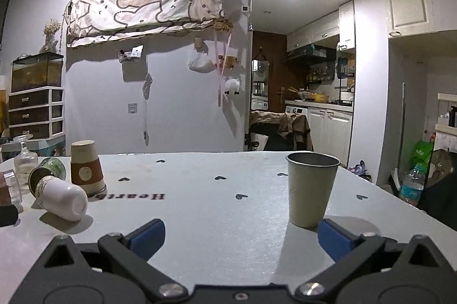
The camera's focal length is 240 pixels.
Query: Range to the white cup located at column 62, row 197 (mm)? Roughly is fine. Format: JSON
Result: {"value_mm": 291}
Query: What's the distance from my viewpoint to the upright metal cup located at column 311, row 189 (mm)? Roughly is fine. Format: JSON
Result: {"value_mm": 330}
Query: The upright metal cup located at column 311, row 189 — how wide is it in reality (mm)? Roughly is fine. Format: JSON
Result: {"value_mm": 66}
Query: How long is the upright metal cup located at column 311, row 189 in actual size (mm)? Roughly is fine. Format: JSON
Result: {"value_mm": 122}
